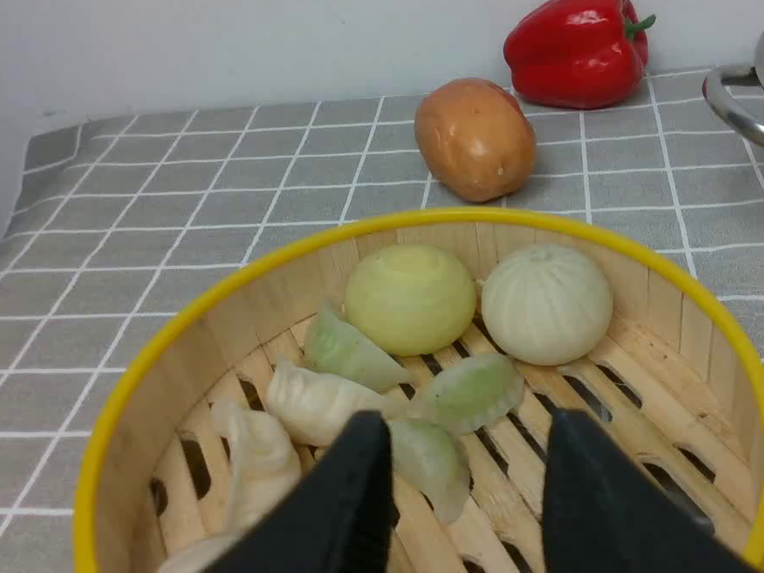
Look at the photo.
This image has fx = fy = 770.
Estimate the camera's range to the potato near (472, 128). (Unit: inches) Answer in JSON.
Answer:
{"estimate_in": 16.1}
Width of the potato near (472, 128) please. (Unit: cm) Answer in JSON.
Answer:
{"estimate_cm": 6.0}
